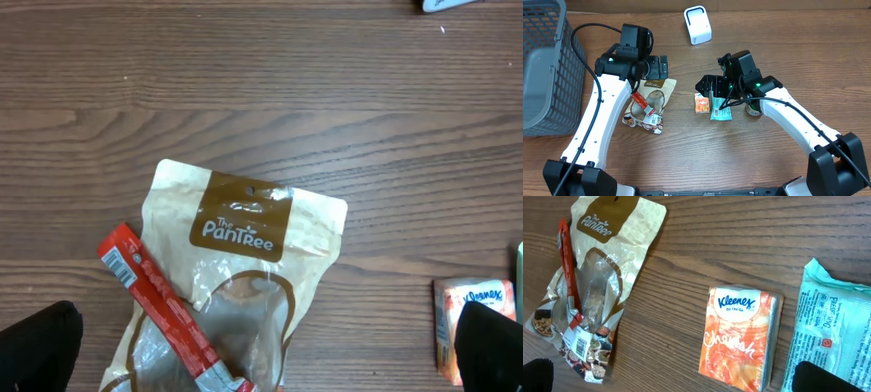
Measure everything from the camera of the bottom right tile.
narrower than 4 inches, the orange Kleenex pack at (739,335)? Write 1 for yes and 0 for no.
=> 1
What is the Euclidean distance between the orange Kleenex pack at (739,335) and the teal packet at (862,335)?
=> 2.9 inches
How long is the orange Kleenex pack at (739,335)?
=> 2.9 inches
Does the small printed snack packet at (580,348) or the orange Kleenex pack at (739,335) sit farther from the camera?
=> the small printed snack packet
